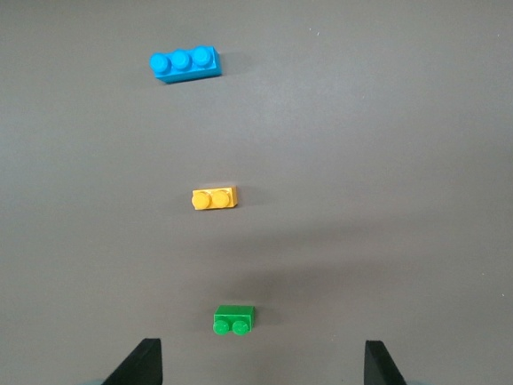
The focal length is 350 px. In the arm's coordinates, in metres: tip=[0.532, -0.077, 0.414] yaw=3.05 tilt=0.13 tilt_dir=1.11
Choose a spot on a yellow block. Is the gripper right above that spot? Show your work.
Yellow block: pixel (206, 197)
Going straight down, the gripper lands at: (292, 201)
Gap right in the picture ≈ -0.131 m
Gap up in the picture ≈ 0.017 m
Picture right, in the arm's axes = (cos(yaw), sin(yaw)) = (cos(3.05), sin(3.05)) = (-0.996, 0.091)
Picture up, in the arm's axes = (-sin(yaw), cos(yaw)) = (-0.091, -0.996)
Move = gap right × picture right + gap up × picture up = -0.131 × (-0.996, 0.091) + 0.017 × (-0.091, -0.996) = (0.129, -0.029) m
New position = tip + move = (0.532, -0.077) + (0.129, -0.029) = (0.661, -0.106) m
Distance to move = √(0.129² + (-0.029)²) = 0.132 m
Lined up (within 0.02 m)? 0.132 ≥ 0.02, so no
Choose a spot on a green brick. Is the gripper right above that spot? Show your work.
Green brick: pixel (229, 317)
Going straight down, the gripper lands at: (292, 201)
Gap right in the picture ≈ -0.108 m
Gap up in the picture ≈ -0.188 m
Picture right, in the arm's axes = (cos(yaw), sin(yaw)) = (cos(3.05), sin(3.05)) = (-0.996, 0.091)
Picture up, in the arm's axes = (-sin(yaw), cos(yaw)) = (-0.091, -0.996)
Move = gap right × picture right + gap up × picture up = -0.108 × (-0.996, 0.091) + (-0.188) × (-0.091, -0.996) = (0.125, 0.177) m
New position = tip + move = (0.532, -0.077) + (0.125, 0.177) = (0.657, 0.100) m
Distance to move = √(0.125² + 0.177²) = 0.217 m
Lined up (within 0.02 m)? 0.217 ≥ 0.02, so no
